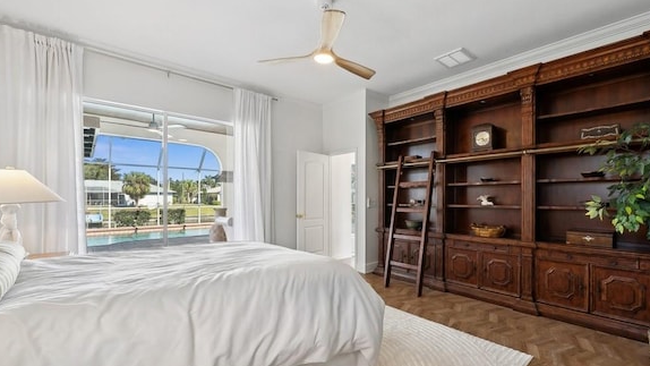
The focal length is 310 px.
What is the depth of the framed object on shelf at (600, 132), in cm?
303.8
